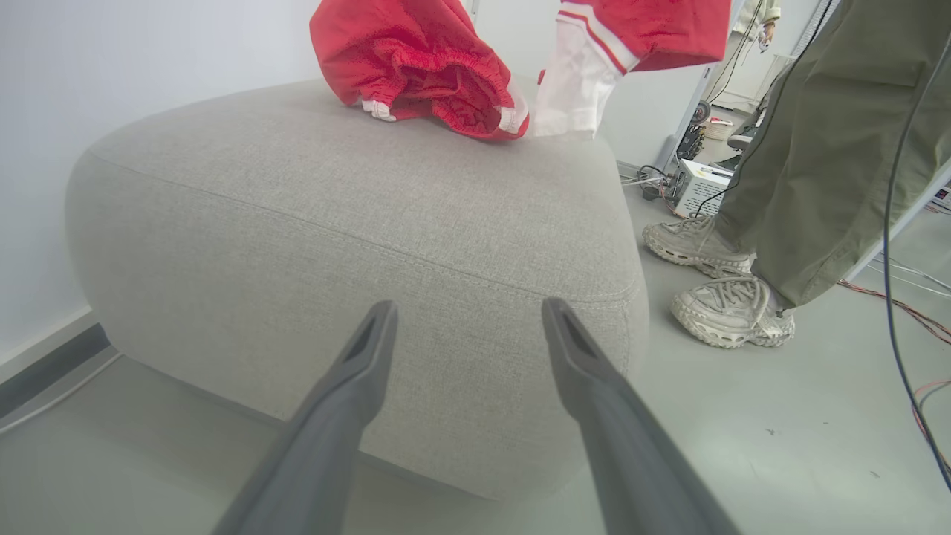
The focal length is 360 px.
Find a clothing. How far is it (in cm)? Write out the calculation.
Position in the image: (407, 62)
Opposite edges: (321, 69), (507, 69)
Size in the image = 507 − 321 = 186 px
True size ≈ 18.6 cm
Depth = focal length × true size ÷ size in the image = 360 × 18.6 ÷ 186 = 36.0 cm
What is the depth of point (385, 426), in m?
0.319
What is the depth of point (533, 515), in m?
0.444
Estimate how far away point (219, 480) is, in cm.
40.7
